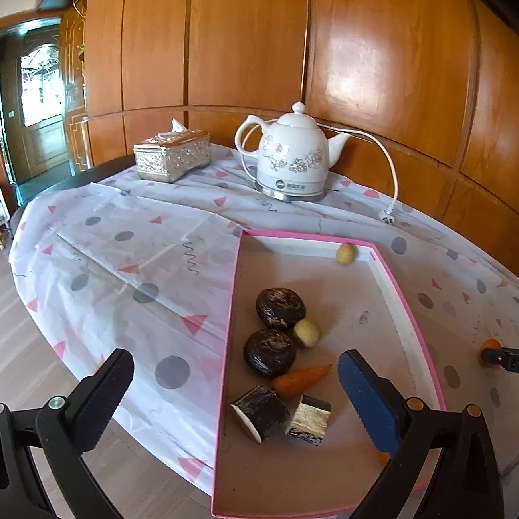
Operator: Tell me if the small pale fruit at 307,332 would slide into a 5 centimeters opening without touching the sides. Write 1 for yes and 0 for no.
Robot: 1
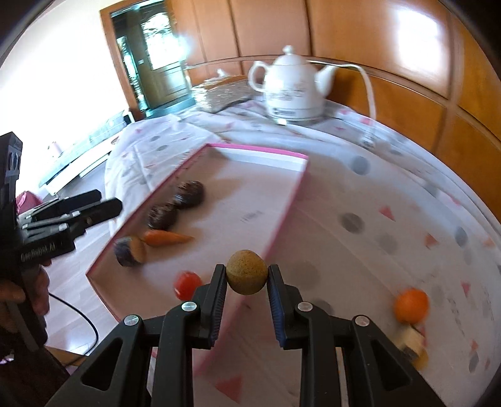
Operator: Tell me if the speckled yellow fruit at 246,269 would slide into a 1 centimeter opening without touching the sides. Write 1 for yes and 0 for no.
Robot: 0
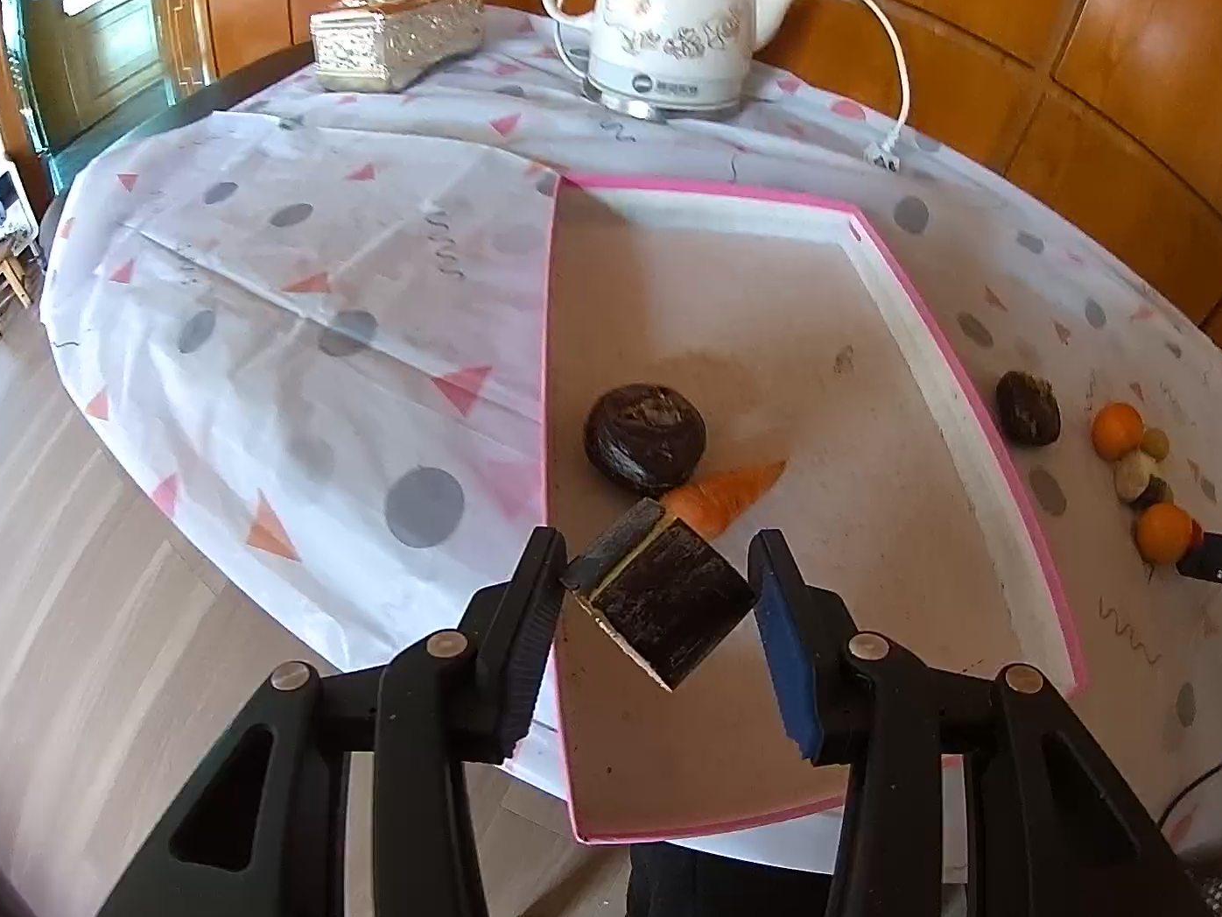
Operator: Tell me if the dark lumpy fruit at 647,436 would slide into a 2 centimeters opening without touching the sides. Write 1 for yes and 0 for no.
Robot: 0
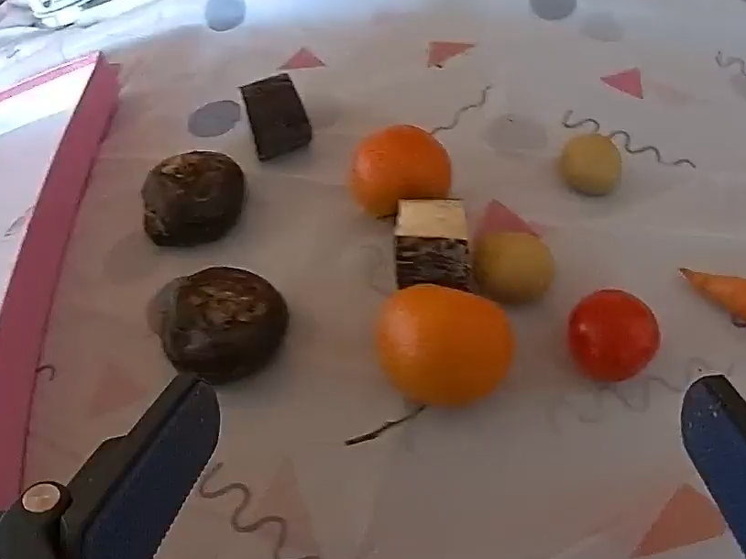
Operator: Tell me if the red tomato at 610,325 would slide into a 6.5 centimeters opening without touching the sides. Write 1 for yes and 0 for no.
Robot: 1
